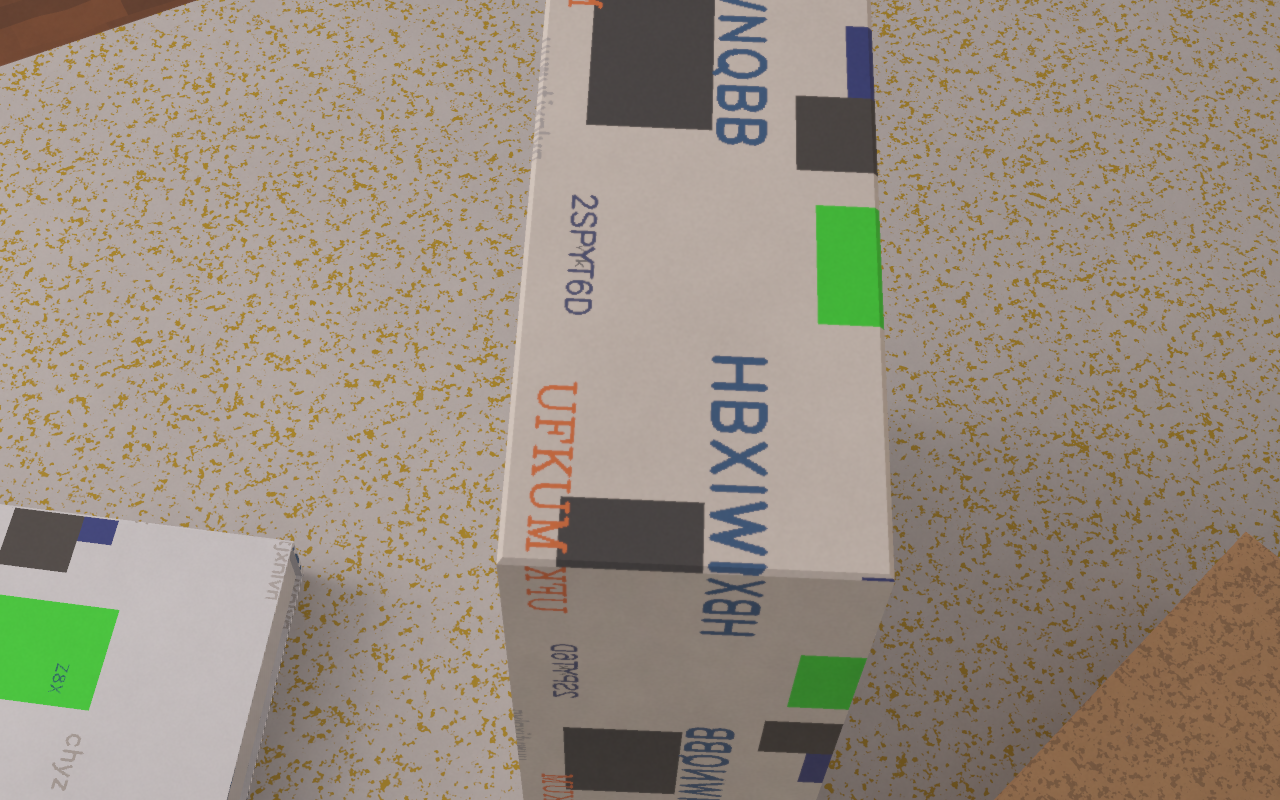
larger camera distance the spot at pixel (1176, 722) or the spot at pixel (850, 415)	The spot at pixel (1176, 722).
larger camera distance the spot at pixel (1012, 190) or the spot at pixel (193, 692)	The spot at pixel (1012, 190).
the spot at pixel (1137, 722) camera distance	18.9 inches.
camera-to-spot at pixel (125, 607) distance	20.8 inches.
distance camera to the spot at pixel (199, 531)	21.3 inches.
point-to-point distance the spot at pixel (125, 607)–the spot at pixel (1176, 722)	12.3 inches.
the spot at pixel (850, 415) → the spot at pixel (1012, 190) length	16.4 inches.
